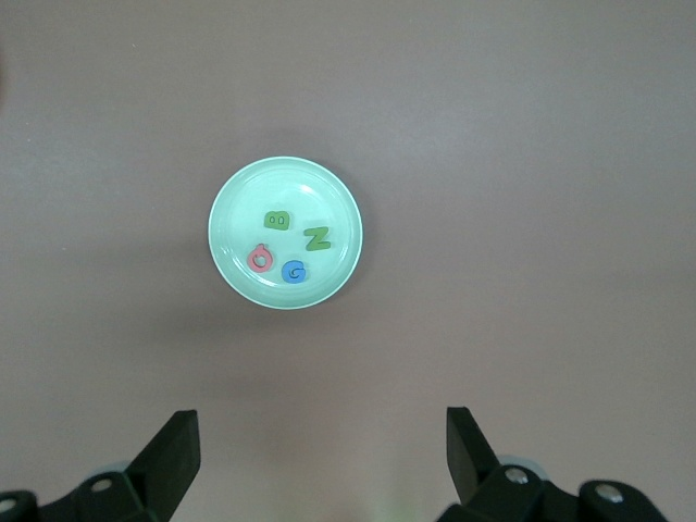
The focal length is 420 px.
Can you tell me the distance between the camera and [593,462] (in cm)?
64.2

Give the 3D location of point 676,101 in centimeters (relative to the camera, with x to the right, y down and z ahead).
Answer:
(42.4, -20.9, 54.1)

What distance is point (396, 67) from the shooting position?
1.737ft

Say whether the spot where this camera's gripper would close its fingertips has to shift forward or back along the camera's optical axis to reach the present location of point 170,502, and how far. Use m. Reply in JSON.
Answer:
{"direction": "back", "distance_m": 0.039}

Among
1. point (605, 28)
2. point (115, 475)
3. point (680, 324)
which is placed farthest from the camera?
point (680, 324)

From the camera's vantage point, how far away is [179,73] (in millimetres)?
526

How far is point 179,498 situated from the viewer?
12.9 cm

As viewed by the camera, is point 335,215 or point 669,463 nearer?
point 335,215

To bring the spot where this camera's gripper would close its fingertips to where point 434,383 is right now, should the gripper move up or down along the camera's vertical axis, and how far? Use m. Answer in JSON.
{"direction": "down", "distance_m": 0.116}

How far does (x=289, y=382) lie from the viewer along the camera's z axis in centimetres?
60.8

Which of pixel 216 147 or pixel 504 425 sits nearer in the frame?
pixel 216 147

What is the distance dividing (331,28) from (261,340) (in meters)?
0.421

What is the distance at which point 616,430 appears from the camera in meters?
0.631

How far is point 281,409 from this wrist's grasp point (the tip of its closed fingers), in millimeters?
487

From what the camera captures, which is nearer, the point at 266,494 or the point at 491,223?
the point at 491,223

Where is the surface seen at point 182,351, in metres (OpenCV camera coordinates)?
(-0.240, 0.127, 0.597)

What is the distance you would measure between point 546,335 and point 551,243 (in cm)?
13.4

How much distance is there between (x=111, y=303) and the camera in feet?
1.910

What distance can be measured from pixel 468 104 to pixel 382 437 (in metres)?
0.484

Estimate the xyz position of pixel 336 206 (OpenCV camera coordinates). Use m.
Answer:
(-0.018, -0.075, 0.557)

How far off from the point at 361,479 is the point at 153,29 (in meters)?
0.684

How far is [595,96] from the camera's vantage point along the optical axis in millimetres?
539

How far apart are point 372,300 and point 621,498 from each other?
1.627 ft

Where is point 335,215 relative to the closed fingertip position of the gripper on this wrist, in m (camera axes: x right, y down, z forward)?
(-0.009, -0.122, 0.396)

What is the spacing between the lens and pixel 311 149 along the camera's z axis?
1.795ft

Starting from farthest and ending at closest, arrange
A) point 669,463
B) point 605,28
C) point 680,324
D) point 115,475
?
point 669,463
point 680,324
point 605,28
point 115,475

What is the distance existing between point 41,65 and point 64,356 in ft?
1.273
